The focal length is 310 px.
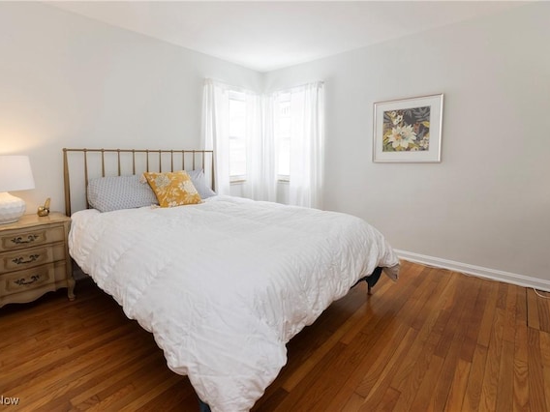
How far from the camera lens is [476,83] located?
2889mm

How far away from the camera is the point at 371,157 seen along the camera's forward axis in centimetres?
363

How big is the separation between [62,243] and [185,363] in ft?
5.90

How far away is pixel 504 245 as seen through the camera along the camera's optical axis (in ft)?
9.47

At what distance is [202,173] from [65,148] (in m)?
1.31

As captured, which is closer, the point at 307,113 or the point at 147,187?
the point at 147,187

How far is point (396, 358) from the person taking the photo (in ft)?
5.96

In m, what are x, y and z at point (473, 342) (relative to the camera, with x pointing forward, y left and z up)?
(1.96, -1.25, -0.86)

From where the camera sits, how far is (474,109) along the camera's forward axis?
292 cm

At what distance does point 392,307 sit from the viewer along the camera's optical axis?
242cm

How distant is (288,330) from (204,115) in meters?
3.02

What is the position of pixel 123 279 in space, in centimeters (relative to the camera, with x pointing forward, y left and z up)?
(167, 82, -40)

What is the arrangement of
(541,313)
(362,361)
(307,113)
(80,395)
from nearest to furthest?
(80,395), (362,361), (541,313), (307,113)

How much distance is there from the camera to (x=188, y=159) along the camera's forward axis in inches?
146

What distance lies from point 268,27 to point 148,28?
1180mm

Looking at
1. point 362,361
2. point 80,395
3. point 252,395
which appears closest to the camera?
point 252,395

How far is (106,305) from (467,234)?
3332 millimetres

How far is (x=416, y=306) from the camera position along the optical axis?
2432 millimetres

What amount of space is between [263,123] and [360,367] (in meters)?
3.57

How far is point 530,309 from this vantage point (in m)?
2.37

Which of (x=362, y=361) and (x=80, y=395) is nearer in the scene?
(x=80, y=395)

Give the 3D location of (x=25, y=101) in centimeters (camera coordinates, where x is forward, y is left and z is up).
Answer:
(252, 202, 85)

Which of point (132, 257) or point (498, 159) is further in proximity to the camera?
point (498, 159)
